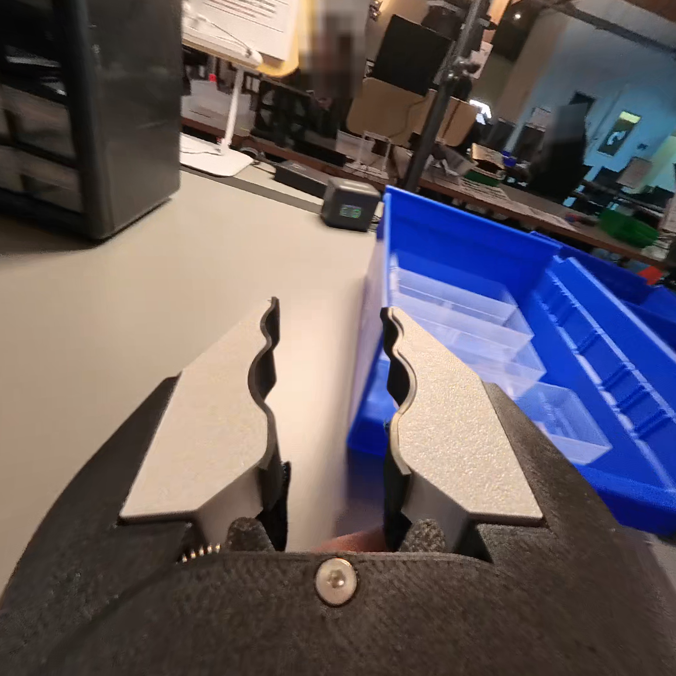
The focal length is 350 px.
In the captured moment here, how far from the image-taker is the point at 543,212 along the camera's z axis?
6.325 ft

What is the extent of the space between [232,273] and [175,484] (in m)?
0.310

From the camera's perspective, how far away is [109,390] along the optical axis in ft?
0.701

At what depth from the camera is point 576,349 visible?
31.9cm

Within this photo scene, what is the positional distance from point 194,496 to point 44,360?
0.711 feet

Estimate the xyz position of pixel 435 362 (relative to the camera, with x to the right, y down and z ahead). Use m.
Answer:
(0.028, 0.007, 0.101)

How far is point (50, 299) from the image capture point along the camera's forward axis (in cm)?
25.6

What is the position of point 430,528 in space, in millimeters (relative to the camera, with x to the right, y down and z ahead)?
(16, 33, 60)

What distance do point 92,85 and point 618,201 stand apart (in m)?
6.213

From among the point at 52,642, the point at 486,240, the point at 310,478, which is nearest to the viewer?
the point at 52,642

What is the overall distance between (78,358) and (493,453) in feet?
0.817

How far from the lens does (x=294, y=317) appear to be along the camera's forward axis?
0.328 meters

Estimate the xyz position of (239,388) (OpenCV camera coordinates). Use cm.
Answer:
(-2.5, 1.3, 9.0)

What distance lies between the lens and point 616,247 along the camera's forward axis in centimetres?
179.2

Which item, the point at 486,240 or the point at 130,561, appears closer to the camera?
the point at 130,561

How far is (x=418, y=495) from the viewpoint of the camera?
70mm

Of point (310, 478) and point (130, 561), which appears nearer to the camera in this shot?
point (130, 561)

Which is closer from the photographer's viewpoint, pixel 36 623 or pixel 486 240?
pixel 36 623

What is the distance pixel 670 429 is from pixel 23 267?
1.547ft

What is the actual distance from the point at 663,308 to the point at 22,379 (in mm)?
893

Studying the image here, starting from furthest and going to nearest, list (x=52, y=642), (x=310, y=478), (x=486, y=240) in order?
(x=486, y=240)
(x=310, y=478)
(x=52, y=642)

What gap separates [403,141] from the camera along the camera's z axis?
5.719ft

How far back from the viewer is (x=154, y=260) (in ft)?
1.087
